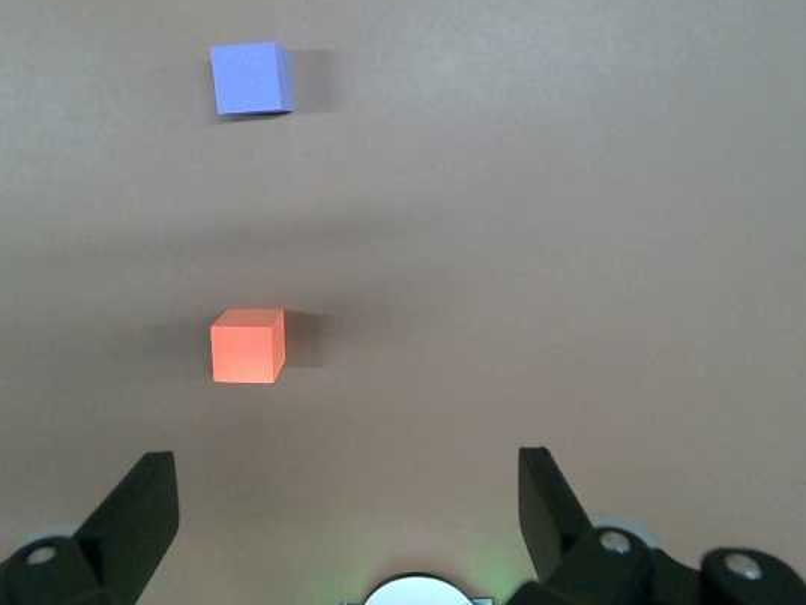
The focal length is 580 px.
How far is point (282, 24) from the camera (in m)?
0.574
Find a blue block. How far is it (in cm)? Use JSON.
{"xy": [251, 72], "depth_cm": 52.7}
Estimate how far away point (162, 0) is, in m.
0.572
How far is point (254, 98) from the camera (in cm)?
53.2
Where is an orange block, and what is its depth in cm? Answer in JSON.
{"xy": [248, 338], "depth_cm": 58.2}
